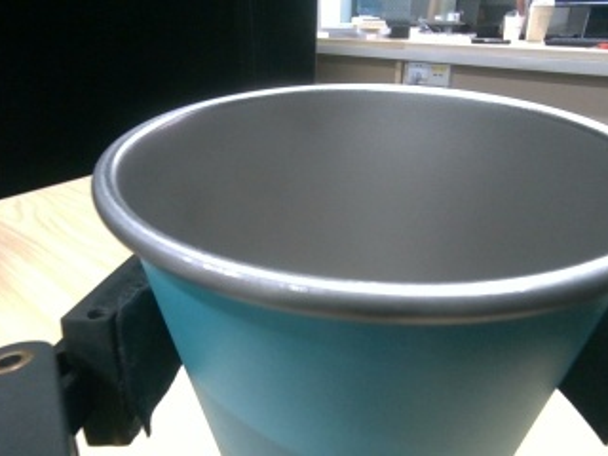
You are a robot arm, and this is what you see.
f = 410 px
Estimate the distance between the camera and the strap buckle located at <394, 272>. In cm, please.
not found
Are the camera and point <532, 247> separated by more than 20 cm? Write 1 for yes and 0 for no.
0
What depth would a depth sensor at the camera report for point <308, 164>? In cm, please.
12.3
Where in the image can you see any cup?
<388, 257>
